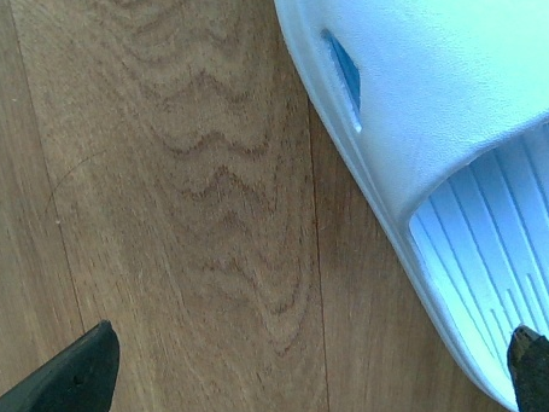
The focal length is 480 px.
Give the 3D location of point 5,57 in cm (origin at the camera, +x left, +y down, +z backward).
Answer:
(10.2, -5.6, -18.2)

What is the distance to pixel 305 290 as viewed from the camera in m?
0.199

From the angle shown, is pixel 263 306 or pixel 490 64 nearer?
pixel 490 64

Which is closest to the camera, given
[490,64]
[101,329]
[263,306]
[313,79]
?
[101,329]

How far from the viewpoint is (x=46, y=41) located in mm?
180

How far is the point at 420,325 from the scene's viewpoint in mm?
200

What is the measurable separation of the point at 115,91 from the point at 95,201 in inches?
1.76

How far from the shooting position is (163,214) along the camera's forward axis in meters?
0.194

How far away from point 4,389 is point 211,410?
0.328ft

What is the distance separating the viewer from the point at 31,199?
0.196m

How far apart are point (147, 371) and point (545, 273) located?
0.169 meters

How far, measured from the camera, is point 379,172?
0.144 meters

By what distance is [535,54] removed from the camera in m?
0.111

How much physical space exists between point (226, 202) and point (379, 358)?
0.094m

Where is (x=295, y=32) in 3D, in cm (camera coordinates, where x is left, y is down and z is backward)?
(-0.6, -5.6, -15.8)

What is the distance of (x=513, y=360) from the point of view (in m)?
0.097

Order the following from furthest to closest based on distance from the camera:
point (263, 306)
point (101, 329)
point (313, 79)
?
point (263, 306) > point (313, 79) > point (101, 329)

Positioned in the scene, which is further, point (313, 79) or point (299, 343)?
point (299, 343)

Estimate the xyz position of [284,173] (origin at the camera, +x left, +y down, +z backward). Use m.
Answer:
(-0.004, -0.012, -0.187)

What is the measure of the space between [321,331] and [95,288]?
3.90 inches

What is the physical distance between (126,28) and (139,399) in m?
0.159

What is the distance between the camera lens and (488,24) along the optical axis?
11.4cm
